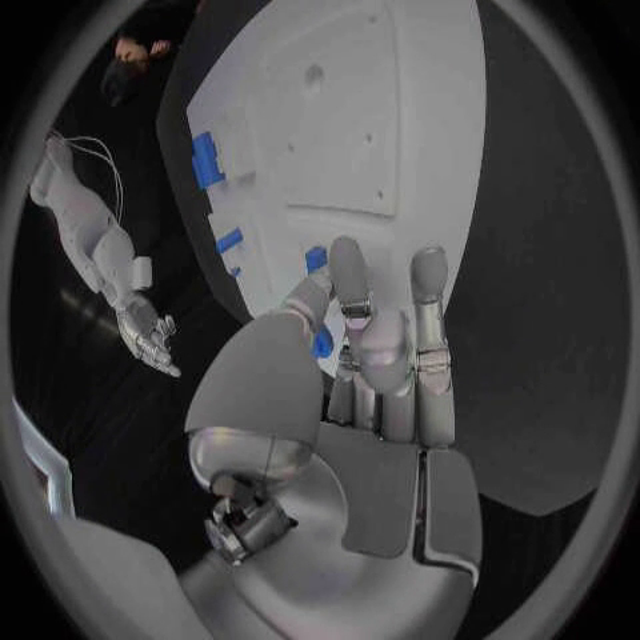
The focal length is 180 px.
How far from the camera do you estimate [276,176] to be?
15.6cm

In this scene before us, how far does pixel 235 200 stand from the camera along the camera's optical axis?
0.224 meters

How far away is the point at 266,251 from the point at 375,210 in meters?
0.170

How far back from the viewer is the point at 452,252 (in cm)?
10.8

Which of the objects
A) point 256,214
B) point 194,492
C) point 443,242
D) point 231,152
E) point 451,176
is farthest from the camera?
point 194,492

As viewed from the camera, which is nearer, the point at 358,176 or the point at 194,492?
the point at 358,176

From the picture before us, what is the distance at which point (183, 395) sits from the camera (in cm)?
78.9

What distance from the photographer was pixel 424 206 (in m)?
0.104

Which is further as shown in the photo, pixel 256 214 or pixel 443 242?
pixel 256 214

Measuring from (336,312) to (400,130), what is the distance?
0.555 feet

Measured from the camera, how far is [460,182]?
8.0 cm

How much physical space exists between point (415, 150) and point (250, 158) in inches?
6.29

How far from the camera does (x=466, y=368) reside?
0.515ft

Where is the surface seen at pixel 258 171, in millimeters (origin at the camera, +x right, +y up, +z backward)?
(-72, 131, -169)

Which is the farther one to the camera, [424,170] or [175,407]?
[175,407]

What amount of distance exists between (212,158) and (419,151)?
9.97 inches

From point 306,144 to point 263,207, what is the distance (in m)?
0.098

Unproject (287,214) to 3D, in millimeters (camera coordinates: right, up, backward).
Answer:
(-39, 91, -182)

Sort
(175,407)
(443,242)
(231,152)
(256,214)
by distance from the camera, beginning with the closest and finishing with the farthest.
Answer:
(443,242) < (231,152) < (256,214) < (175,407)

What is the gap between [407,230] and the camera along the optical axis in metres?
0.121

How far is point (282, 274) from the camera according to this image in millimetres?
244

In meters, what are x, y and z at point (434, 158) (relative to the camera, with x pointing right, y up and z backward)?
(0.066, 0.078, -0.082)

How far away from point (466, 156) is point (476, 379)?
17.1cm
